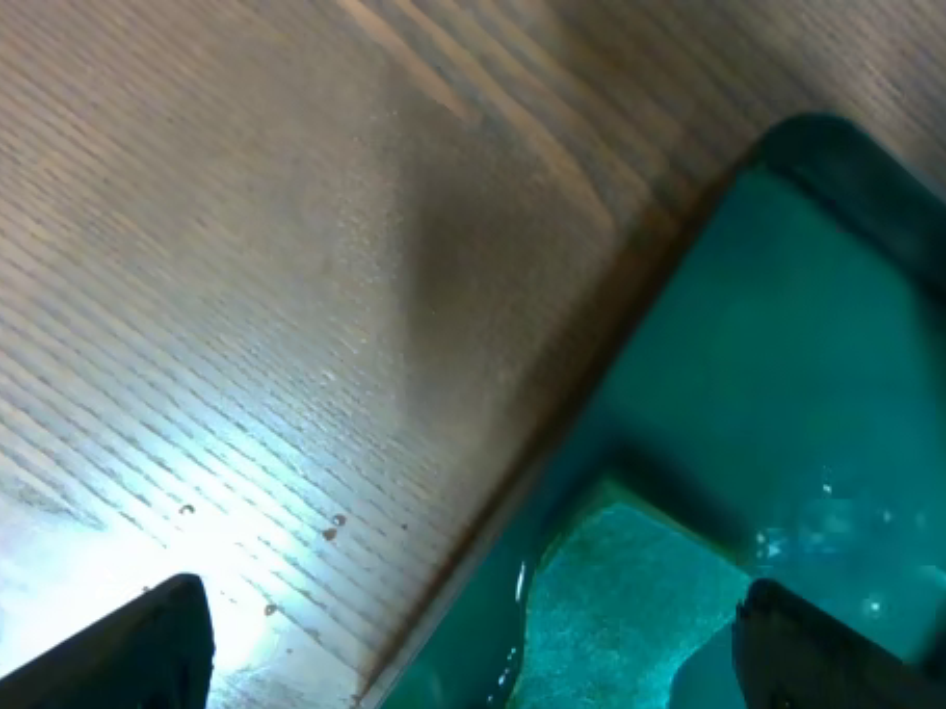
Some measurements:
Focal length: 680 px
(1) How far is the dark green rectangular plastic tray at (855, 412) from the end effector fingertips? Measure in millimeters. A rough figure will do.
Solution: Approximately 214 mm.
